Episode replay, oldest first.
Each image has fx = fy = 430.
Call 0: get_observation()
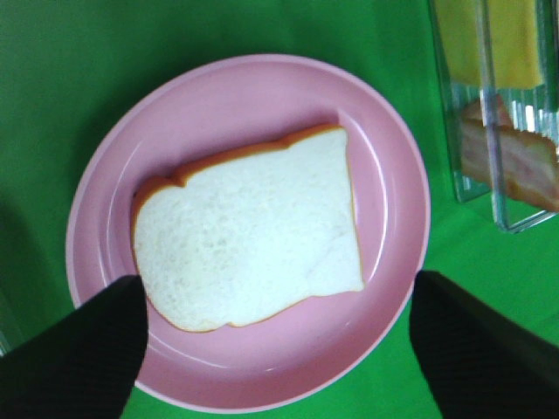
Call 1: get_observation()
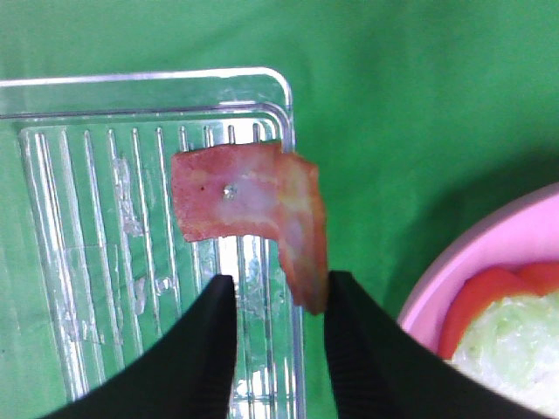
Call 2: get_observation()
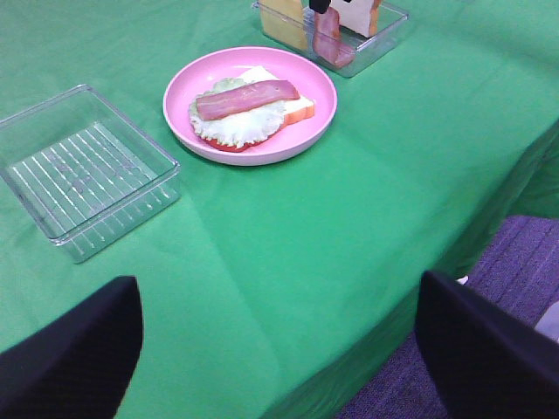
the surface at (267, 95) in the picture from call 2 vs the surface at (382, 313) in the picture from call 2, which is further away The surface at (267, 95) in the picture from call 2.
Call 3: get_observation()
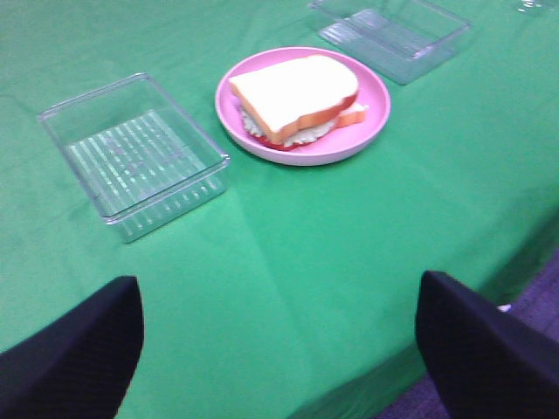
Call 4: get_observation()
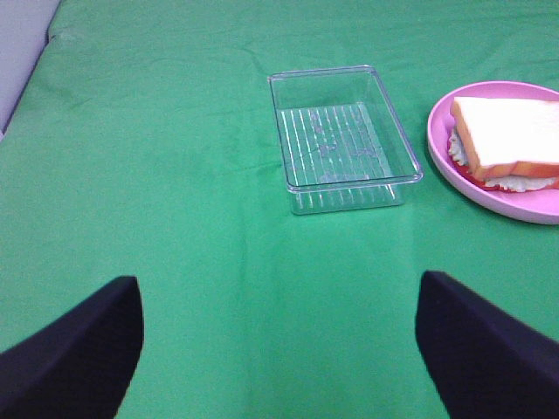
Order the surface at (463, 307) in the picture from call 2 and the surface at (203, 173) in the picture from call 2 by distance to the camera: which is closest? The surface at (463, 307) in the picture from call 2.
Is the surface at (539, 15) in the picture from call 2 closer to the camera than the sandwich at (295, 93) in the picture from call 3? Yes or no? No.
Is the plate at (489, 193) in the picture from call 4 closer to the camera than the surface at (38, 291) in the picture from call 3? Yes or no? No.
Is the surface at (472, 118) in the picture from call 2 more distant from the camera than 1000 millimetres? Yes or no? No.
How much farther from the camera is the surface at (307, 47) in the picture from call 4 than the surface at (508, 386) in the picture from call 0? 579 millimetres.
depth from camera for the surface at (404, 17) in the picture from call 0 About 270 millimetres.
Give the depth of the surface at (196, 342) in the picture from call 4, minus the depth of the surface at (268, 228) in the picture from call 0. 118 millimetres.
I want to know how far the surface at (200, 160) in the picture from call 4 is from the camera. About 500 millimetres.
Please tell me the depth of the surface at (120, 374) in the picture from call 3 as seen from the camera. About 106 millimetres.
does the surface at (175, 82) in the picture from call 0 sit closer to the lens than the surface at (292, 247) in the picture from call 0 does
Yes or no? Yes.
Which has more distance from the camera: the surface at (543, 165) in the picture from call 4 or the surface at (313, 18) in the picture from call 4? The surface at (313, 18) in the picture from call 4.
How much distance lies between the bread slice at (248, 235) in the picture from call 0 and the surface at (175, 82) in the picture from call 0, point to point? About 91 millimetres.
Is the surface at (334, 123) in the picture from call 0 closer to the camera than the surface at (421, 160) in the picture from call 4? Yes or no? Yes.
